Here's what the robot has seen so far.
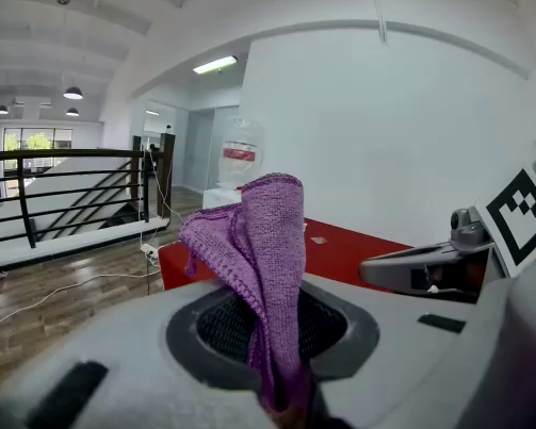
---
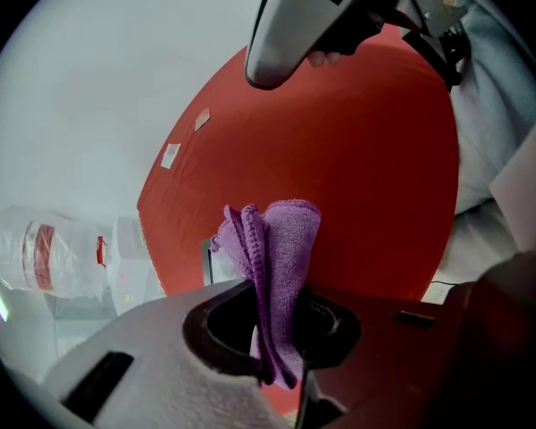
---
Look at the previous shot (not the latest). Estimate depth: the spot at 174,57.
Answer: 1.307 meters
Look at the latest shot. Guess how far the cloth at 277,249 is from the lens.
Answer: 0.084 meters
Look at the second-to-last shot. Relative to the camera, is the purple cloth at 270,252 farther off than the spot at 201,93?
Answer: No
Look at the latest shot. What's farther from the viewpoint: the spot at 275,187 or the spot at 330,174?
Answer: The spot at 275,187
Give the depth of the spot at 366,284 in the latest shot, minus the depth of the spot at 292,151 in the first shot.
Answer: -0.907 meters
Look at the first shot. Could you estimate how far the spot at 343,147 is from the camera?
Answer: 0.863 meters
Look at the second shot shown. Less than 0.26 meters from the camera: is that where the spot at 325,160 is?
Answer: Yes
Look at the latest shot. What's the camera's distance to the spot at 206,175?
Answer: 0.237 meters
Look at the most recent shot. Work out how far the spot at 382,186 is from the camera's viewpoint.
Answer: 0.107 meters
